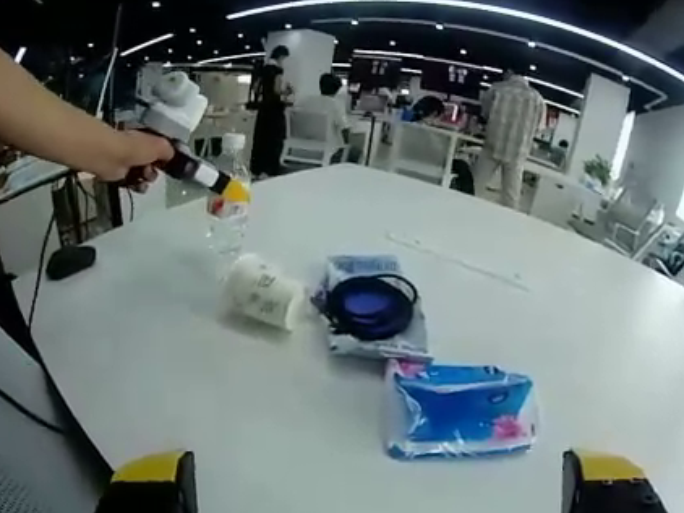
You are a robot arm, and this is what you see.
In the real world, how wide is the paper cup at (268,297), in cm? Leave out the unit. 5.7
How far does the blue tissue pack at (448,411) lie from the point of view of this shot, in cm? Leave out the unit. 26.8
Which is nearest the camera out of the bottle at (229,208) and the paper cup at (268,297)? paper cup
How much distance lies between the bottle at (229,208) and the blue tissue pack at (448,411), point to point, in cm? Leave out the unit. 36.2
